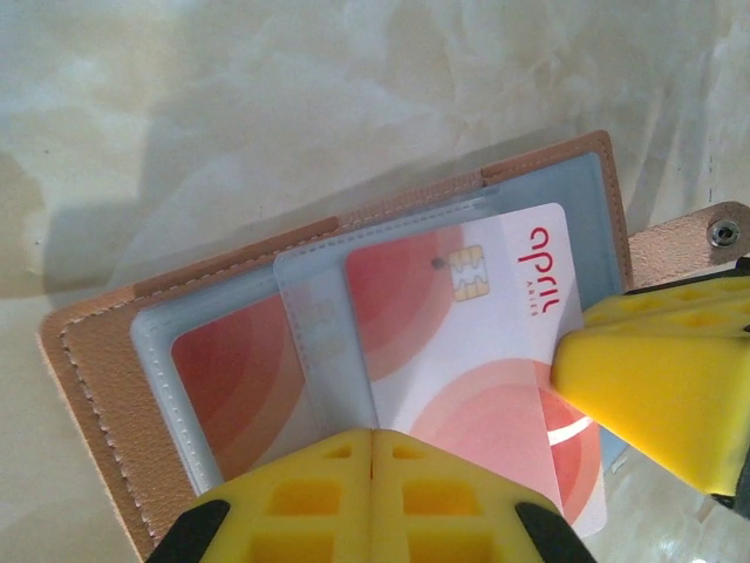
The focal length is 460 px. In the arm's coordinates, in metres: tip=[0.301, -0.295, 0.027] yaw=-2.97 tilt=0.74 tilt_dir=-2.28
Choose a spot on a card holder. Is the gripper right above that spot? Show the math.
Card holder: at (99, 352)
Where the gripper would land: (335, 434)
Offset right in the image: about -0.047 m
Offset up in the image: about 0.022 m
Image right, in the arm's axes = (cos(yaw), sin(yaw)) = (cos(-2.97), sin(-2.97)) = (-0.985, -0.171)
Image up, in the arm's axes = (-sin(yaw), cos(yaw)) = (0.171, -0.985)
Move = offset right * image right + offset up * image up = -0.047 * (-0.985, -0.171) + 0.022 * (0.171, -0.985) = (0.050, -0.014) m
Goal = tip + move = (0.301, -0.295) + (0.050, -0.014) = (0.351, -0.309) m
Distance to move = sqrt(0.050^2 + (-0.014)^2) = 0.052 m
Lined up (within 0.02 m)? 0.052 >= 0.02, so no
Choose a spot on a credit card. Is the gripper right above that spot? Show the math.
Credit card: at (469, 352)
Where the gripper would land: (335, 434)
Offset right in the image: about 0.022 m
Offset up in the image: about 0.020 m
Image right, in the arm's axes = (cos(yaw), sin(yaw)) = (cos(-2.97), sin(-2.97)) = (-0.985, -0.171)
Image up, in the arm's axes = (-sin(yaw), cos(yaw)) = (0.171, -0.985)
Move = offset right * image right + offset up * image up = 0.022 * (-0.985, -0.171) + 0.020 * (0.171, -0.985) = (-0.018, -0.023) m
Goal = tip + move = (0.301, -0.295) + (-0.018, -0.023) = (0.283, -0.318) m
Distance to move = sqrt((-0.018)^2 + (-0.023)^2) = 0.029 m
Lined up (within 0.02 m)? 0.029 >= 0.02, so no
